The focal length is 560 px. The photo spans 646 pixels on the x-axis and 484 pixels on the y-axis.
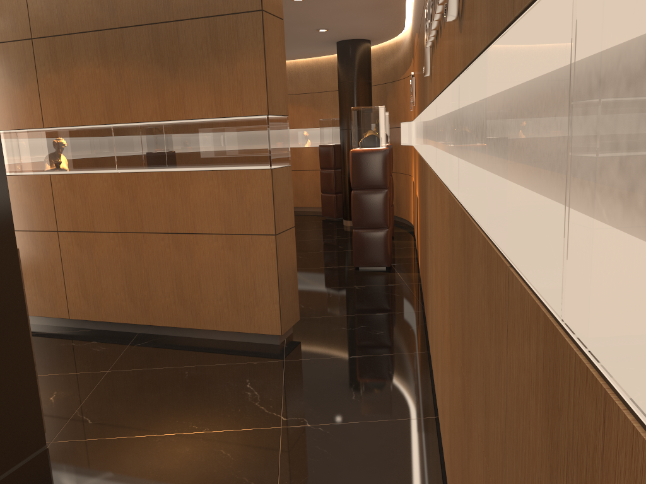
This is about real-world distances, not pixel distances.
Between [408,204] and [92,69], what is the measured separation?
6.42 m

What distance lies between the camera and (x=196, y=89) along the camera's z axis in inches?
171

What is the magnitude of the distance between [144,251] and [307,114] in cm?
809

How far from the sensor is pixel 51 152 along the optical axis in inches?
194

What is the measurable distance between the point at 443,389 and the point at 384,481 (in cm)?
55

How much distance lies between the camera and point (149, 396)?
3.79 meters

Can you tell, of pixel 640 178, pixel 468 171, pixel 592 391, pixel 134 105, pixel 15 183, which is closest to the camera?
pixel 640 178

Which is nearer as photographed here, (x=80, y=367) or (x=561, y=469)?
(x=561, y=469)

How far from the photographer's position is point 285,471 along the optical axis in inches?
113

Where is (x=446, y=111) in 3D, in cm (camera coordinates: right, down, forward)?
(51, -53, 229)

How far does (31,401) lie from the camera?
138cm

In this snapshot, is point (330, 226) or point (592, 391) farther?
point (330, 226)

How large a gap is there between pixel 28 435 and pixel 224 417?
217 cm

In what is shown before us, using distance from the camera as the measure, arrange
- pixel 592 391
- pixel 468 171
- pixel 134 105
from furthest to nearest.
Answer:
pixel 134 105
pixel 468 171
pixel 592 391

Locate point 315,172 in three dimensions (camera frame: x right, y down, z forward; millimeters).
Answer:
(-161, -1550, 12442)

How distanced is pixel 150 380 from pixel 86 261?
1567 millimetres

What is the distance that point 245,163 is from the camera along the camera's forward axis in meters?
4.35

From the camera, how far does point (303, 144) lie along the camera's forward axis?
12461 millimetres

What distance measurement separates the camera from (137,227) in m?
4.78

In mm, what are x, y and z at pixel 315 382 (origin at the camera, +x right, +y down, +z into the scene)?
(-50, 977, 3878)

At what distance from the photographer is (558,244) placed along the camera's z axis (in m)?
0.67

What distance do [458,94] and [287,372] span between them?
2.76 meters

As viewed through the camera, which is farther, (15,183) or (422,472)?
(15,183)
